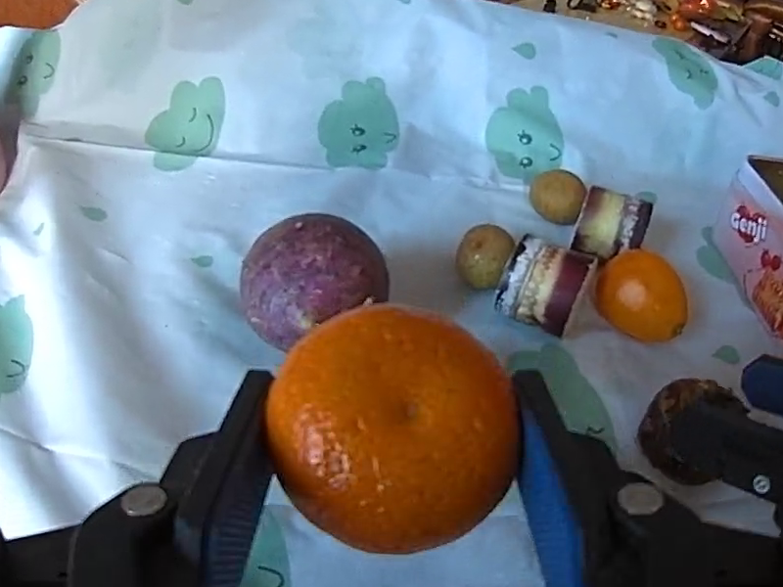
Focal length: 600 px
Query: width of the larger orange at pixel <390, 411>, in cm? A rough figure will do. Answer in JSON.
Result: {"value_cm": 4}
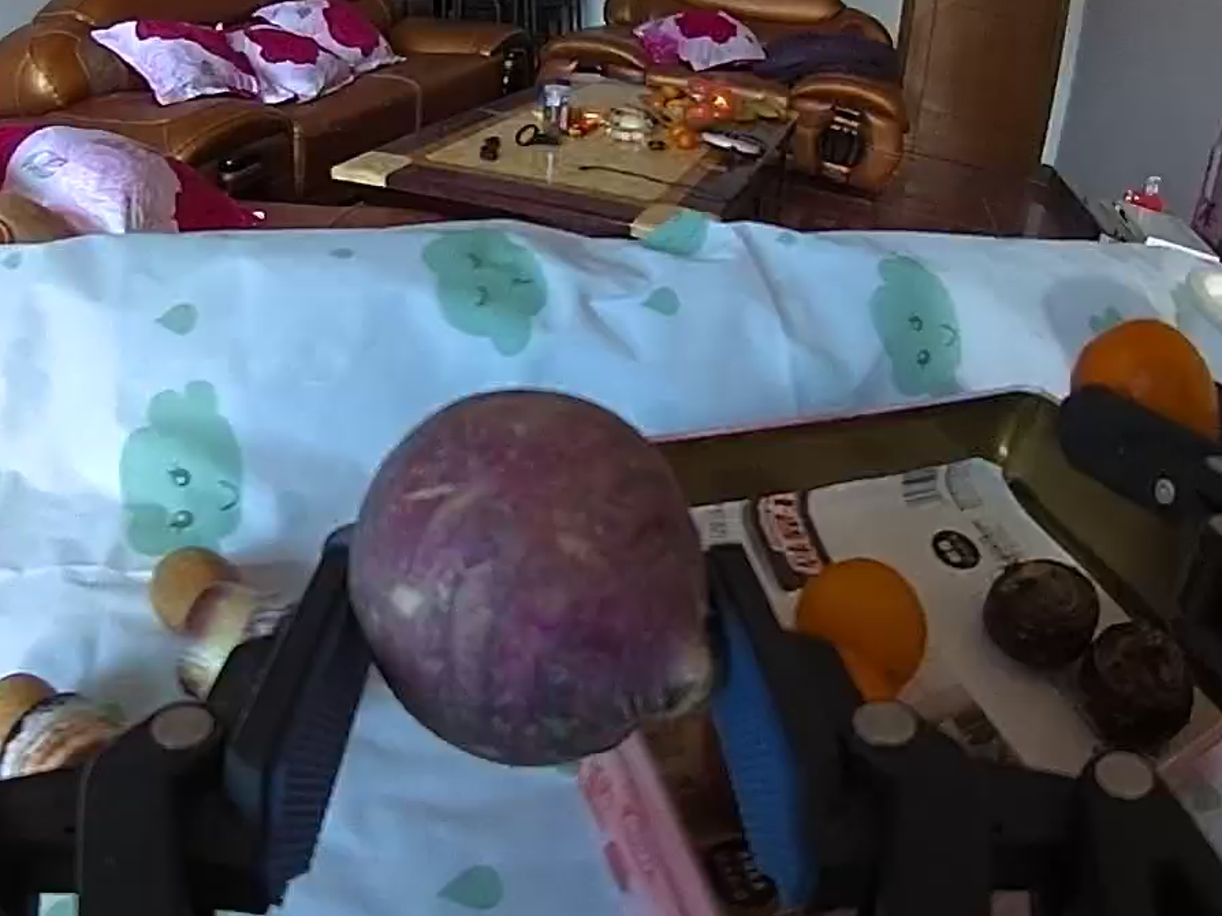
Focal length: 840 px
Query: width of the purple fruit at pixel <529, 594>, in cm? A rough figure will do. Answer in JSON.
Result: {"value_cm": 4}
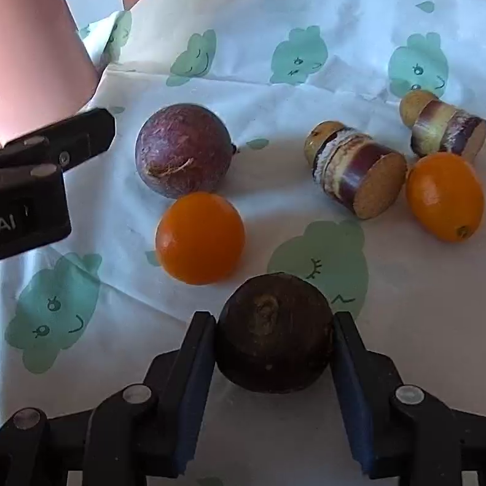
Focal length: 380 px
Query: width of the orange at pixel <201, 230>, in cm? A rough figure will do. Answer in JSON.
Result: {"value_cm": 3}
